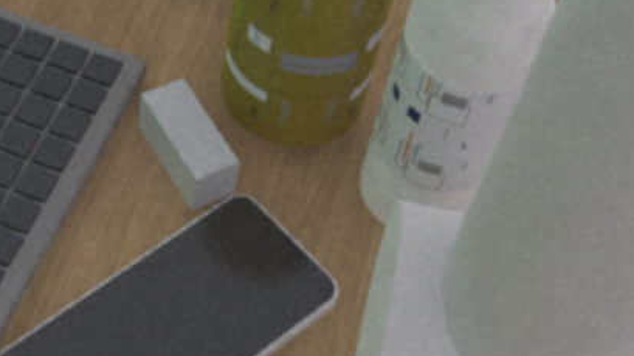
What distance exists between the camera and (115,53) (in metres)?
0.71

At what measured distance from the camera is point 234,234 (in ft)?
2.20

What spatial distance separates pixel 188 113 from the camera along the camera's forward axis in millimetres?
682

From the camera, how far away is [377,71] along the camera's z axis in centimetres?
75.0

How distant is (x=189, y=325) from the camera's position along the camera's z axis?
0.64m
